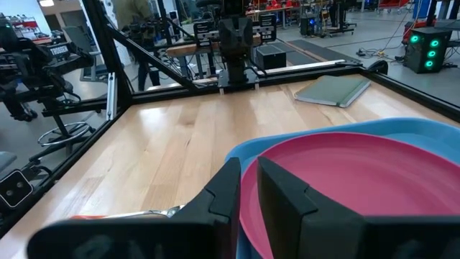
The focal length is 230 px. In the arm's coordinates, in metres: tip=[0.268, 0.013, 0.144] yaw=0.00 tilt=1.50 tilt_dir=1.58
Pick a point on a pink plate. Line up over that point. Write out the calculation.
Pink plate: at (382, 176)
Where the gripper would land: below the picture
Offset right in the picture ≈ 0.171 m
Offset up in the picture ≈ 0.158 m
Picture right, in the arm's axes = (cos(yaw), sin(yaw)) = (cos(0.00), sin(0.00)) = (1.000, 0.000)
Picture up, in the arm's axes = (-sin(yaw), cos(yaw)) = (0.000, 1.000)
Move = offset right × picture right + offset up × picture up = 0.171 × (1.000, 0.000) + 0.158 × (0.000, 1.000) = (0.171, 0.158) m
New position = tip + move = (0.268, 0.013) + (0.171, 0.158) = (0.439, 0.171) m
Length of the move = √(0.171² + 0.158²) = 0.233 m
Lined up before moving (within 0.02 m)? 0.233 ≥ 0.02, so no
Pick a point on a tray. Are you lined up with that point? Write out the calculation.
Tray: at (432, 135)
Where the gripper would land: below the picture
Offset right in the picture ≈ 0.297 m
Offset up in the picture ≈ 0.242 m
Picture right, in the arm's axes = (cos(yaw), sin(yaw)) = (cos(0.00), sin(0.00)) = (1.000, 0.000)
Picture up, in the arm's axes = (-sin(yaw), cos(yaw)) = (0.000, 1.000)
Move = offset right × picture right + offset up × picture up = 0.297 × (1.000, 0.000) + 0.242 × (0.000, 1.000) = (0.297, 0.242) m
New position = tip + move = (0.268, 0.013) + (0.297, 0.242) = (0.565, 0.255) m
Length of the move = √(0.297² + 0.242²) = 0.383 m
Lined up (within 0.02 m)? 0.383 ≥ 0.02, so no
